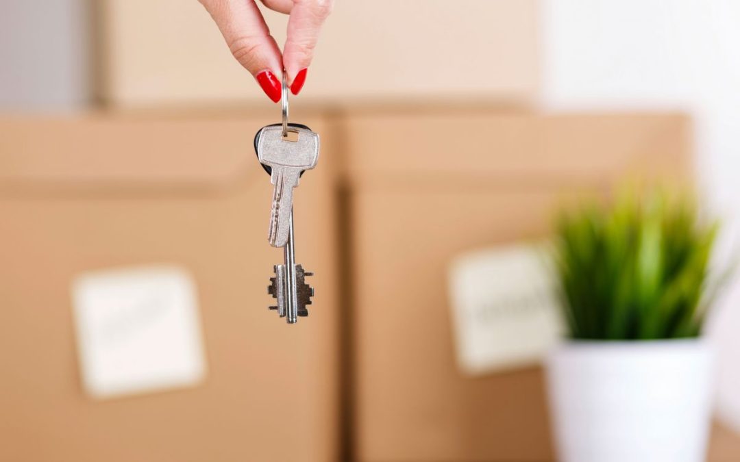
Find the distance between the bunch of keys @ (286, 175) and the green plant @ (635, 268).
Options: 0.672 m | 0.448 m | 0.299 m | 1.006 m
0.299 m
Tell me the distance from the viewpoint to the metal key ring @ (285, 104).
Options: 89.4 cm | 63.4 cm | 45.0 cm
63.4 cm
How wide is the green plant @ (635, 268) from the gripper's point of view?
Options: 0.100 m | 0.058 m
0.100 m
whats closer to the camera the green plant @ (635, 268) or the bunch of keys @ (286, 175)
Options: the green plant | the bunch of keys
the bunch of keys
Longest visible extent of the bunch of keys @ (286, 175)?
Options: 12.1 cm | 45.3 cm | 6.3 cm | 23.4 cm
12.1 cm
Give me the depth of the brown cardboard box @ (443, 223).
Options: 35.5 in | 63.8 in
35.5 in
